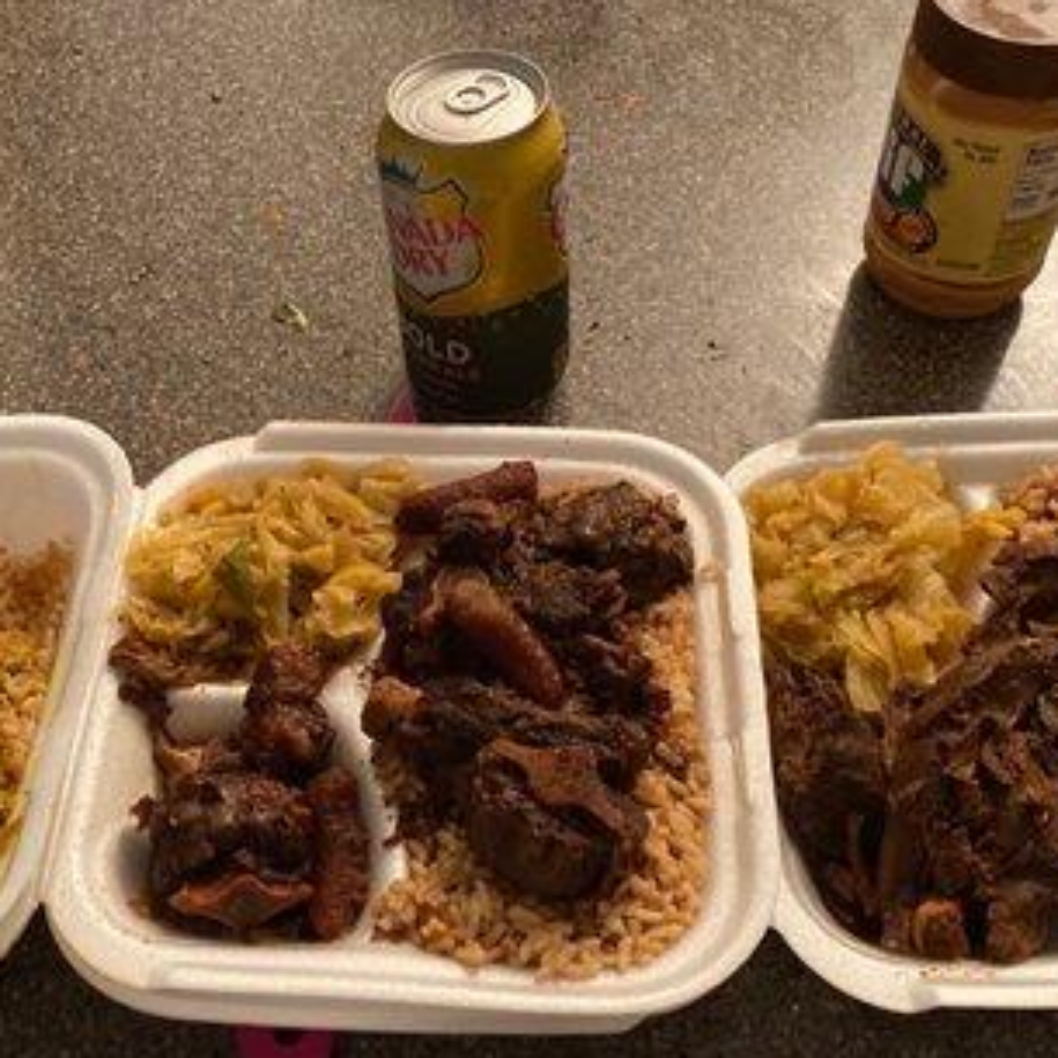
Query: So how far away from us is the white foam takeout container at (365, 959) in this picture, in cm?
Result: 50 centimetres
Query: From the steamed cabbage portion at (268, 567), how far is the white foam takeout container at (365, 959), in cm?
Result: 14 centimetres
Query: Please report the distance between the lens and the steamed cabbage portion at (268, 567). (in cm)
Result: 57 centimetres
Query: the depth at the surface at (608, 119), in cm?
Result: 79 centimetres
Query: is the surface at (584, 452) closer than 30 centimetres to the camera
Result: No
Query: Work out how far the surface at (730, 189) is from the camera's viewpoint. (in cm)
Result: 76 centimetres
